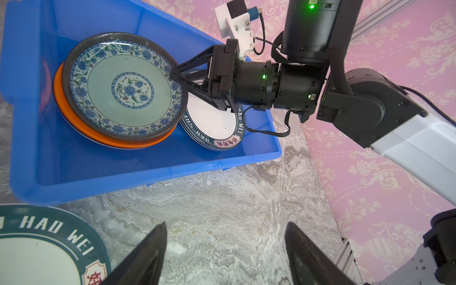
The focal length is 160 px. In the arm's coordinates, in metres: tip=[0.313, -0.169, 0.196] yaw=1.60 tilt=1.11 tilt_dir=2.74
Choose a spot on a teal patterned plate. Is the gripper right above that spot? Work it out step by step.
Teal patterned plate: pixel (122, 94)
Spot straight below the gripper: (138, 231)
Error right in the image ≈ -0.067 m
Error up in the image ≈ 0.168 m
Image right, in the arm's axes = (cos(yaw), sin(yaw)) = (cos(1.60), sin(1.60)) = (-0.029, 1.000)
Image up, in the arm's axes = (-sin(yaw), cos(yaw)) = (-1.000, -0.029)
Move = error right * image right + error up * image up = -0.067 * (-0.029, 1.000) + 0.168 * (-1.000, -0.029) = (-0.166, -0.072) m
New position = tip + move = (0.313, -0.169) + (-0.166, -0.072) = (0.147, -0.241) m
Length of the move = sqrt((-0.166)^2 + (-0.072)^2) = 0.181 m
Lined up (within 0.02 m)? 0.181 >= 0.02, so no
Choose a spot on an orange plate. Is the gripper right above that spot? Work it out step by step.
Orange plate: pixel (111, 141)
Spot straight below the gripper: (138, 231)
Error right in the image ≈ -0.062 m
Error up in the image ≈ 0.092 m
Image right, in the arm's axes = (cos(yaw), sin(yaw)) = (cos(1.60), sin(1.60)) = (-0.029, 1.000)
Image up, in the arm's axes = (-sin(yaw), cos(yaw)) = (-1.000, -0.029)
Move = error right * image right + error up * image up = -0.062 * (-0.029, 1.000) + 0.092 * (-1.000, -0.029) = (-0.090, -0.065) m
New position = tip + move = (0.313, -0.169) + (-0.090, -0.065) = (0.223, -0.234) m
Length of the move = sqrt((-0.090)^2 + (-0.065)^2) = 0.111 m
Lined up (within 0.02 m)? 0.111 >= 0.02, so no
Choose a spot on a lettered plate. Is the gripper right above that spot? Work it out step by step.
Lettered plate: pixel (53, 249)
Spot straight below the gripper: (138, 231)
Error right in the image ≈ -0.078 m
Error up in the image ≈ -0.014 m
Image right, in the arm's axes = (cos(yaw), sin(yaw)) = (cos(1.60), sin(1.60)) = (-0.029, 1.000)
Image up, in the arm's axes = (-sin(yaw), cos(yaw)) = (-1.000, -0.029)
Move = error right * image right + error up * image up = -0.078 * (-0.029, 1.000) + (-0.014) * (-1.000, -0.029) = (0.016, -0.078) m
New position = tip + move = (0.313, -0.169) + (0.016, -0.078) = (0.329, -0.247) m
Length of the move = sqrt(0.016^2 + (-0.078)^2) = 0.080 m
Lined up (within 0.02 m)? 0.080 >= 0.02, so no
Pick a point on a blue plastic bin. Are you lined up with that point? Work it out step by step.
Blue plastic bin: pixel (64, 168)
Spot straight below the gripper: (138, 231)
Error right in the image ≈ -0.096 m
Error up in the image ≈ 0.063 m
Image right, in the arm's axes = (cos(yaw), sin(yaw)) = (cos(1.60), sin(1.60)) = (-0.029, 1.000)
Image up, in the arm's axes = (-sin(yaw), cos(yaw)) = (-1.000, -0.029)
Move = error right * image right + error up * image up = -0.096 * (-0.029, 1.000) + 0.063 * (-1.000, -0.029) = (-0.060, -0.098) m
New position = tip + move = (0.313, -0.169) + (-0.060, -0.098) = (0.253, -0.267) m
Length of the move = sqrt((-0.060)^2 + (-0.098)^2) = 0.115 m
Lined up (within 0.02 m)? 0.115 >= 0.02, so no
